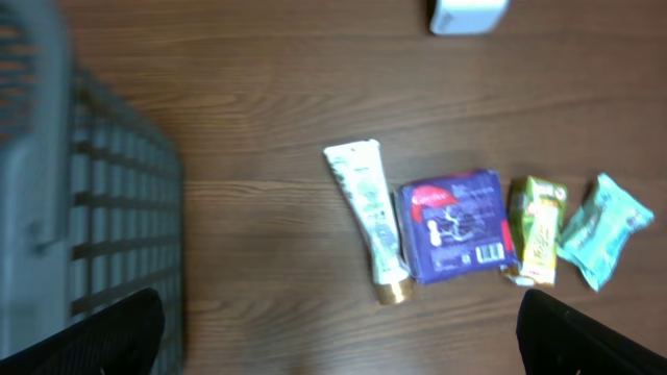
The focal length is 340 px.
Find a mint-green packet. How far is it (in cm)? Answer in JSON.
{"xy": [612, 215], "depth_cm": 43.9}
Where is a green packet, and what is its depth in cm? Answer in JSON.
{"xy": [538, 194], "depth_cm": 42.7}
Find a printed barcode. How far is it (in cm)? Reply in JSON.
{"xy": [490, 251], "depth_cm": 40.8}
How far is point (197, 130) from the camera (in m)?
0.48
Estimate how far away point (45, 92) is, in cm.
18.4
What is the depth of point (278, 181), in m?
0.47
